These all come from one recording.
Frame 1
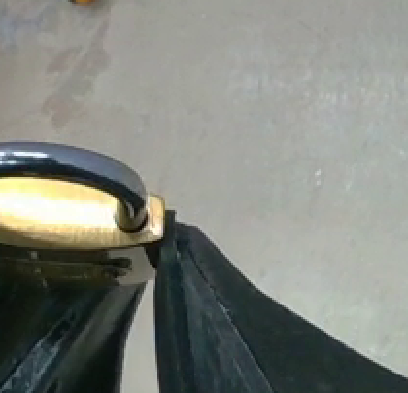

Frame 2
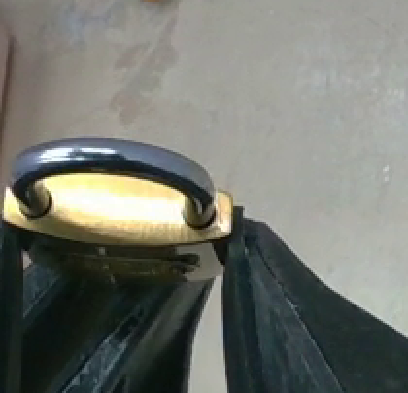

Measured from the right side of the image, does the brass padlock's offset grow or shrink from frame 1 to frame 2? shrink
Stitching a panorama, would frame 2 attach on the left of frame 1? yes
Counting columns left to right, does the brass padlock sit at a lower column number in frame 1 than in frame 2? yes
